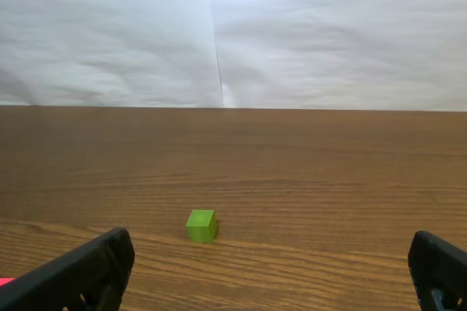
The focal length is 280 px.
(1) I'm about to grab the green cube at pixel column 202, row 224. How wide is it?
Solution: It's about 0.032 m across.
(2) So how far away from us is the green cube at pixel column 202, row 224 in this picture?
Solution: Maybe 0.322 m.
